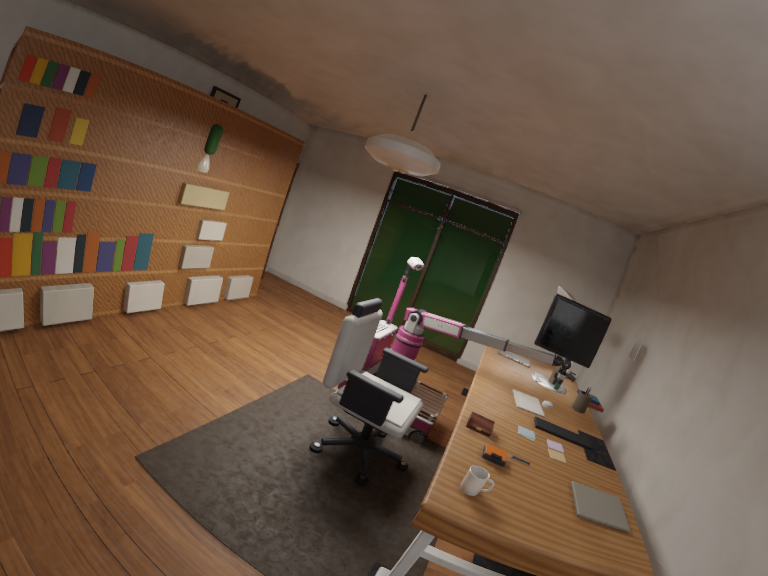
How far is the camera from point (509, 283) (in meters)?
4.63

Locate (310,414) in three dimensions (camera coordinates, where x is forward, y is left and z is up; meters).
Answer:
(2.553, 0.567, -0.976)

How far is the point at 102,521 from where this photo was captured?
967mm

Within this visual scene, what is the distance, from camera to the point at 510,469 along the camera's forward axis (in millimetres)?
1414

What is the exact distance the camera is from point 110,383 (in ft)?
6.02

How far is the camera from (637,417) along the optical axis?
227.1 centimetres

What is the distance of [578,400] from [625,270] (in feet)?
8.64

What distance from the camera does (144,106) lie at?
2114 millimetres

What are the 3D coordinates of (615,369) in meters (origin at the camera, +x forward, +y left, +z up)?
(3.198, -2.534, -0.892)

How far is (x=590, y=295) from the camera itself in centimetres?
423.4

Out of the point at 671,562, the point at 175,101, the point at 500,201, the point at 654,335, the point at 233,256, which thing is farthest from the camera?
the point at 500,201

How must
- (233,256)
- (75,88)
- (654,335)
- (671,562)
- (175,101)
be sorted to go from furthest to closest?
(233,256), (654,335), (175,101), (75,88), (671,562)

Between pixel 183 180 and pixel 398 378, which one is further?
pixel 183 180

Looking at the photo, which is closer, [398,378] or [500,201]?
[398,378]

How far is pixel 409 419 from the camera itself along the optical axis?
2107 mm

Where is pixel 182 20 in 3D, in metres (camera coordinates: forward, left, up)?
(1.994, 1.690, 2.243)

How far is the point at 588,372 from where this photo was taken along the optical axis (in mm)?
4045

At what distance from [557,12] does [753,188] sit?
1.67 metres

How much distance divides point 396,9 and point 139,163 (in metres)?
2.33

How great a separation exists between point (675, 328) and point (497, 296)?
2645 mm

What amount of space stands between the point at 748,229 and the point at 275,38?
378.9 centimetres

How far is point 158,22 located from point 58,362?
293.3 centimetres

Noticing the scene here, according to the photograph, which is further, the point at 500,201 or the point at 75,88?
the point at 500,201
